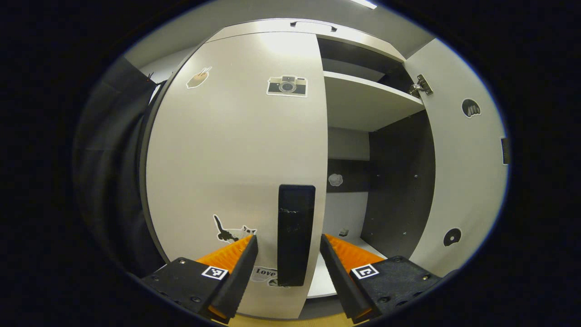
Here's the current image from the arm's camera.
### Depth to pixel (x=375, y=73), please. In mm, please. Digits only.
288

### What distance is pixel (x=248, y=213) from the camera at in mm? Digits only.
149

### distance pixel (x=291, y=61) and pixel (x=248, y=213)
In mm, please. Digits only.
238

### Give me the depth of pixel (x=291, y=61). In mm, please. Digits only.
161

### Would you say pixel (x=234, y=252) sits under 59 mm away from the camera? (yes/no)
no

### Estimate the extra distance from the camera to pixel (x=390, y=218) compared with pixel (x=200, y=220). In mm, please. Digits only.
171

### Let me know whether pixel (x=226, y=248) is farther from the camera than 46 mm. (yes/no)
yes

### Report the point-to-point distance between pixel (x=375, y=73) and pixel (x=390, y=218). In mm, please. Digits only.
485

